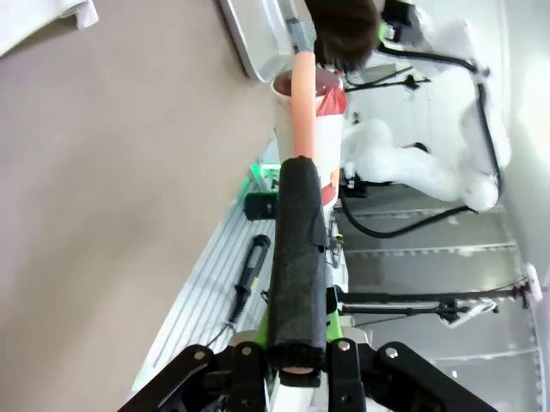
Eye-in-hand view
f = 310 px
(1) the spot at [231, 257] further than 200 cm from cam
Solution: No
(2) Is the spot at [72, 342] or the spot at [135, 197] the nearer one?
Solution: The spot at [72, 342]
(3) How distant is the spot at [169, 154] from the spot at [231, 257] in centimeters?
Solution: Approximately 43.7 cm
(4) Estimate the real-world distance between the spot at [156, 81] and the spot at [72, 342]. Answer in centimeters.
Solution: Approximately 31.7 cm
(5) Give me the depth of the spot at [418, 340]. Answer in centimeters.
Solution: Approximately 250.2 cm
